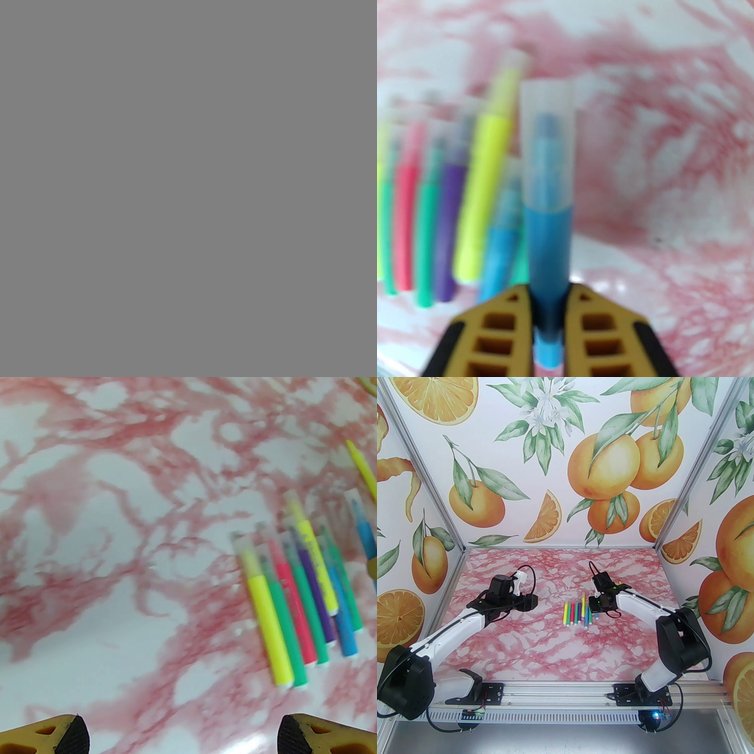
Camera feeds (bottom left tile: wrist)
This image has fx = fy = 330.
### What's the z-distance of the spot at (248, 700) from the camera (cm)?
24.9 cm

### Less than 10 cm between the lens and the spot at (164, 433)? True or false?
false

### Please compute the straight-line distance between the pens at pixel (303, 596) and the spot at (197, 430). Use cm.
18.8 cm

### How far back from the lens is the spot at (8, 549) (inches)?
8.2 in

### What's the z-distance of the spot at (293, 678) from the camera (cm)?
25.7 cm

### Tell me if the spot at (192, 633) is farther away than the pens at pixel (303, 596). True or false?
false

